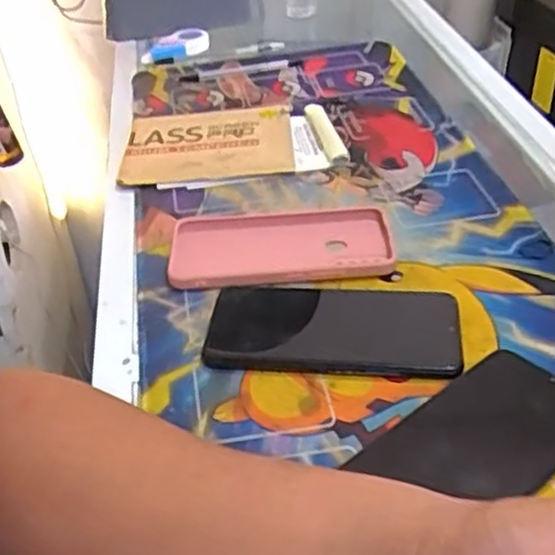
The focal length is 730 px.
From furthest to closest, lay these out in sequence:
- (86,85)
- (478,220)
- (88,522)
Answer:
(86,85) → (478,220) → (88,522)

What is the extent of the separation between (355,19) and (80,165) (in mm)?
534

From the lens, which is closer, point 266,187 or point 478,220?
point 478,220

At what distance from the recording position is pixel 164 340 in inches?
18.47

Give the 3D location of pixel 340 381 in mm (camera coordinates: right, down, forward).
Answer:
(37, 62, 432)

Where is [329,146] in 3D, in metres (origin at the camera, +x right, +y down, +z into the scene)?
(0.045, -0.114, 0.654)

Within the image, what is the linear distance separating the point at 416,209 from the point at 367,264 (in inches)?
3.55

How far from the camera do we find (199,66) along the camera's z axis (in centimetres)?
80.9

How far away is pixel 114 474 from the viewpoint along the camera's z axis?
289 millimetres

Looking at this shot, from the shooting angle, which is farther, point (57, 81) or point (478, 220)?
point (57, 81)

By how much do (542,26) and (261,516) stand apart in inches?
39.04

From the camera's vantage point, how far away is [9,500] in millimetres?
302

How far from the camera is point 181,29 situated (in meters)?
0.891

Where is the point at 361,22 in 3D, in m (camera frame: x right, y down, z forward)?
(0.114, -0.347, 1.035)

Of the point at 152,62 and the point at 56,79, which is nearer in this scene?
the point at 152,62

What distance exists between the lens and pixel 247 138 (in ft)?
2.228

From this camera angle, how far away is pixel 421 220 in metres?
0.569

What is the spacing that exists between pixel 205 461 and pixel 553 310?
0.284 metres

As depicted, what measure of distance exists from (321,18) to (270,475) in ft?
3.121

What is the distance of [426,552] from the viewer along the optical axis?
9.29 inches

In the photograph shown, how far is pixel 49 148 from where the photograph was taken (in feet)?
4.177

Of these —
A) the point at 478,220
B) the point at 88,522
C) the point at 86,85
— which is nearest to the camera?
the point at 88,522

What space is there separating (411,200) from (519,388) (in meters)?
0.215
